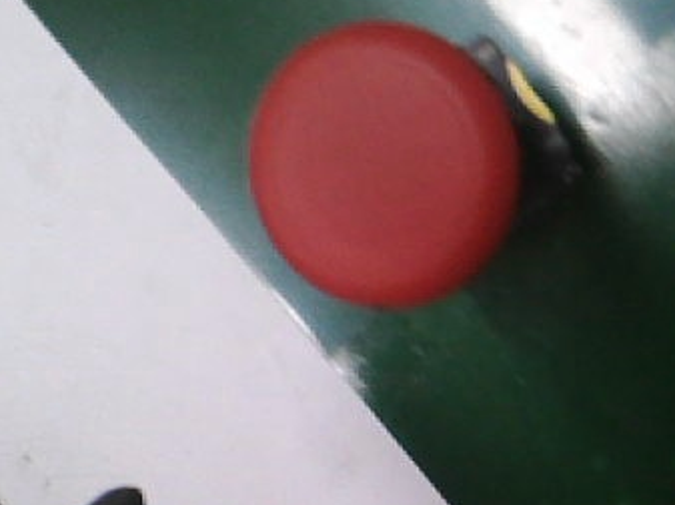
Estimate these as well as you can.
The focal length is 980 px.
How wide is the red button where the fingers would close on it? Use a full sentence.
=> The width across the red button works out to 3.5 cm.
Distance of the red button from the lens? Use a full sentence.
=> The depth of the red button is 12.2 cm.
